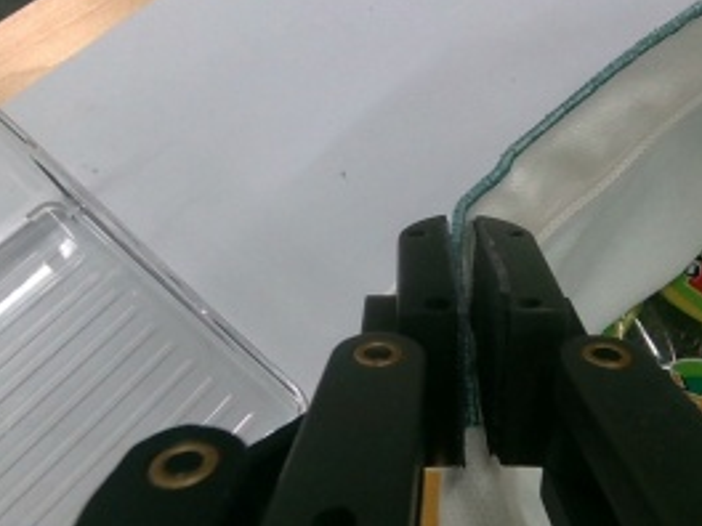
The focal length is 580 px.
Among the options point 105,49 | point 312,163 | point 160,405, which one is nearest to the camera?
point 160,405

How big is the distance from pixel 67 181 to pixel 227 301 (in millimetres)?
85

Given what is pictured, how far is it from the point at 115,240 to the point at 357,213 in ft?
0.31

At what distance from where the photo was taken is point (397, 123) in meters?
0.25

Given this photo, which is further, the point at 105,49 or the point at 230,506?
the point at 105,49

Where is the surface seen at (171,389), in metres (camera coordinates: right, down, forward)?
(-0.063, 0.045, 0.211)

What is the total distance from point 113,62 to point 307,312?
148 mm

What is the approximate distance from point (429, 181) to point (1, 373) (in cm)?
17.4

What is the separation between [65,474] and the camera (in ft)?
0.66

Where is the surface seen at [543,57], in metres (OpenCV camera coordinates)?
(0.091, -0.097, 0.266)

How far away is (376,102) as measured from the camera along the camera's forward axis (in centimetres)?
25.9

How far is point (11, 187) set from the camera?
0.25 metres

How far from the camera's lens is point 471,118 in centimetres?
25.4

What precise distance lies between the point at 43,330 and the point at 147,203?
61 mm

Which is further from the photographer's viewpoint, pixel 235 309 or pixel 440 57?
pixel 440 57

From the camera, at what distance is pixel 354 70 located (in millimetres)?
266

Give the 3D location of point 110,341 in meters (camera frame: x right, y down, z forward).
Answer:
(-0.086, 0.029, 0.220)

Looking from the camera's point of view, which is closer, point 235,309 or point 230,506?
point 230,506

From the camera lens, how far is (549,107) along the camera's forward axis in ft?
0.83

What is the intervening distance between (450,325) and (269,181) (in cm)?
17.3

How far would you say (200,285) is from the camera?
227 millimetres

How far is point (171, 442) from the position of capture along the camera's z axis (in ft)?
0.22

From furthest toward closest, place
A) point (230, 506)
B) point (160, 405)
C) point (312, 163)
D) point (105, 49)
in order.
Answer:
point (105, 49) → point (312, 163) → point (160, 405) → point (230, 506)
